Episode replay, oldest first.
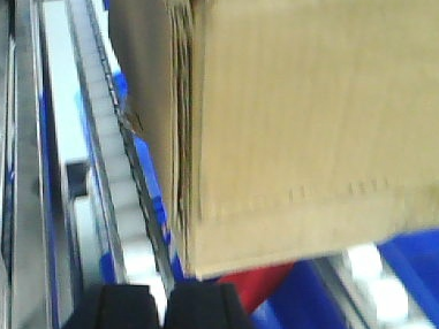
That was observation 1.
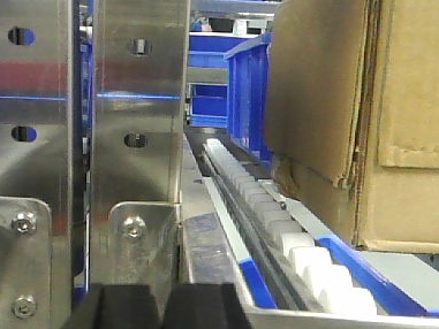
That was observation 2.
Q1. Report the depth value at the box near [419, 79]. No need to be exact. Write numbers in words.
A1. three hundred thirty millimetres

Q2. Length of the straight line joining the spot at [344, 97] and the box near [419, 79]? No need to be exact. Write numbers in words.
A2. forty-four millimetres

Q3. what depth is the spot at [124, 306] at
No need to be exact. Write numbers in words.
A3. one hundred two millimetres

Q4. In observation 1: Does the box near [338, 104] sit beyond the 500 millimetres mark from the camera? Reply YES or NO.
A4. NO

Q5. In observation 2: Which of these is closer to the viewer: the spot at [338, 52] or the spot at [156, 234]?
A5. the spot at [156, 234]

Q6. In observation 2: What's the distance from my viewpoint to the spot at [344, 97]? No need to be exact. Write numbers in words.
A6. three hundred fifty-nine millimetres

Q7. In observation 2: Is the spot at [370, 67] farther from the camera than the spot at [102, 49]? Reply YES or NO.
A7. YES

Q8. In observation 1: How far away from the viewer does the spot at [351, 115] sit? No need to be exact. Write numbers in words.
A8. three hundred seven millimetres

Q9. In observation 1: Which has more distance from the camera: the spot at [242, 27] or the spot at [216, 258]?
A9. the spot at [216, 258]

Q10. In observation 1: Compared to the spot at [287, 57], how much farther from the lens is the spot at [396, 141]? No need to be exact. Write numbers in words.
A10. fifty-three millimetres

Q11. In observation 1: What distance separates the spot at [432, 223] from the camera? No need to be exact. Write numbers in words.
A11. three hundred eighty-four millimetres

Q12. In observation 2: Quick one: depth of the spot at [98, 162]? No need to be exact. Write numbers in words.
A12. two hundred eighty-six millimetres

